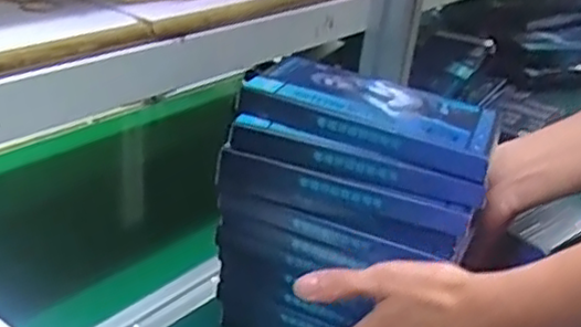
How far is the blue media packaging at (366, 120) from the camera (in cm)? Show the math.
Opposite edges: (246, 80), (489, 150)
True size ≈ 16.8 cm
Apparent size = √((489 - 246)² + (150 - 80)²) = 253 px
Focal length ≈ 760 px
Depth = focal length × true size / apparent size = 760 × 16.8 / 253 = 50.5 cm
